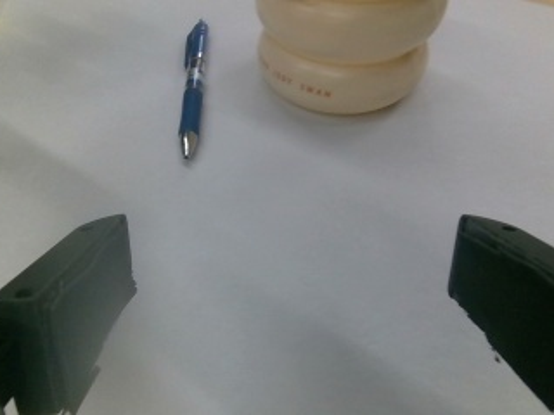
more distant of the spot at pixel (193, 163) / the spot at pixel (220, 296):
The spot at pixel (193, 163).
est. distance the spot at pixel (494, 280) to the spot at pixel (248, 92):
19 centimetres.
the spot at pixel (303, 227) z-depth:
18 centimetres.
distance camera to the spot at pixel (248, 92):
24 centimetres.
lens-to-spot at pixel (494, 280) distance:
8 centimetres.
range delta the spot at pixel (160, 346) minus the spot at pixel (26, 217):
-4 centimetres.
